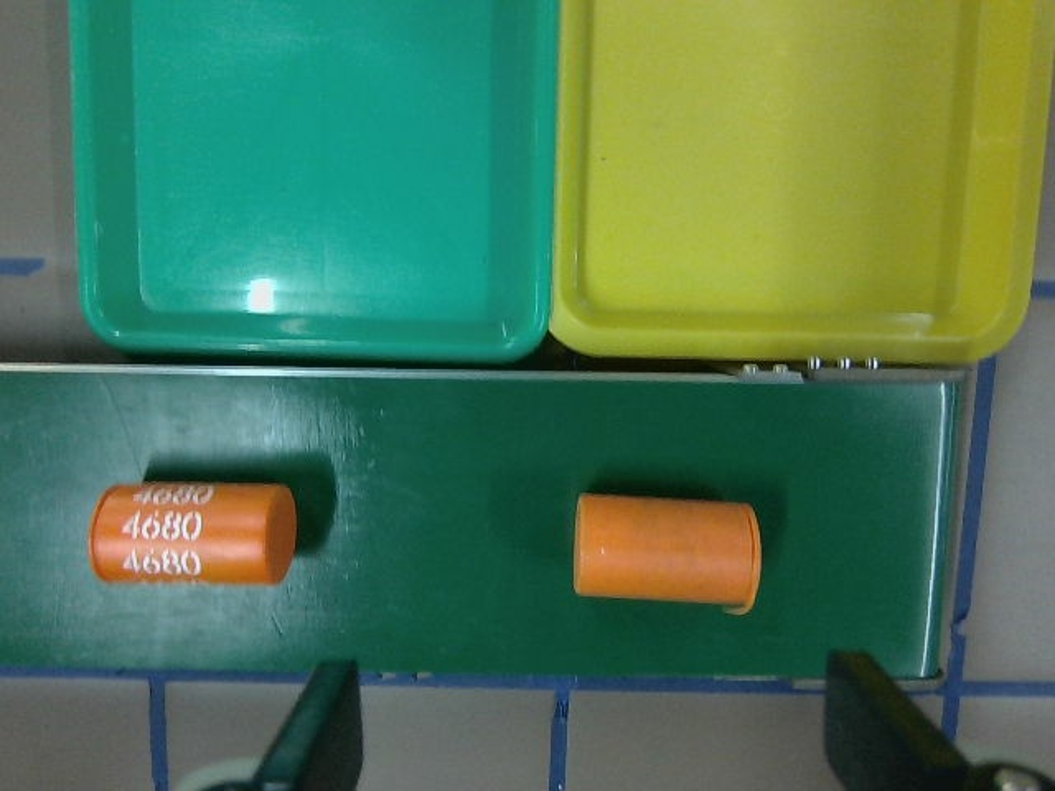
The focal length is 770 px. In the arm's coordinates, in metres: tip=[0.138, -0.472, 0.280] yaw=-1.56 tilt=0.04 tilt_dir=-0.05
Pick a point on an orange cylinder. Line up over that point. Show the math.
Orange cylinder: at (155, 531)
Going straight down, the gripper lands at: (555, 481)
Error right in the picture ~ -0.187 m
Error up in the picture ~ -0.015 m
Picture right, in the arm's axes = (cos(yaw), sin(yaw)) = (cos(-1.56), sin(-1.56)) = (0.011, -1.000)
Picture up, in the arm's axes = (-sin(yaw), cos(yaw)) = (1.000, 0.011)
Move = error right * picture right + error up * picture up = -0.187 * (0.011, -1.000) + (-0.015) * (1.000, 0.011) = (-0.017, 0.187) m
New position = tip + move = (0.138, -0.472) + (-0.017, 0.187) = (0.121, -0.285) m
Length of the move = sqrt((-0.017)**2 + 0.187**2) = 0.188 m
Lined up already (within 0.02 m)? 0.188 >= 0.02, so no
